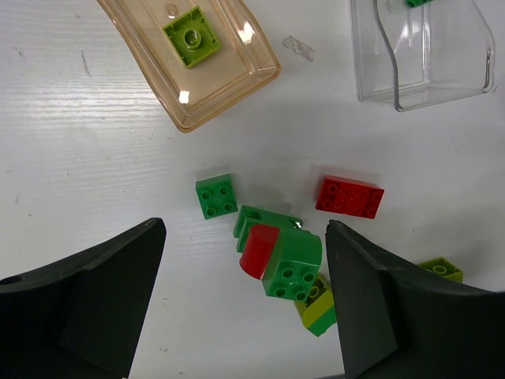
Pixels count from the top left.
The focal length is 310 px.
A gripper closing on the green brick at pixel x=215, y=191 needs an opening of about 3.1 centimeters.
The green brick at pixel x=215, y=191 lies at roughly 27.3 centimeters from the camera.
